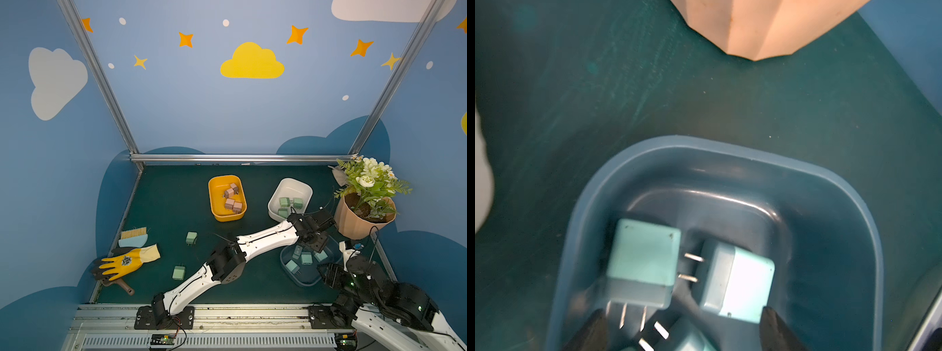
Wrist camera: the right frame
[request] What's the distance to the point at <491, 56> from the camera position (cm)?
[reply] 13.5 centimeters.
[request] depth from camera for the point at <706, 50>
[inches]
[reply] 7.1 inches.
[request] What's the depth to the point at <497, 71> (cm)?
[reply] 13.6 centimeters.
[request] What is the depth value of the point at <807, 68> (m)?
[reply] 0.210 meters.
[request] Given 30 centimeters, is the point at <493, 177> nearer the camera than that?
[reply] Yes.
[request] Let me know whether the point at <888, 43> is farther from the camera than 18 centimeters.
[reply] Yes.
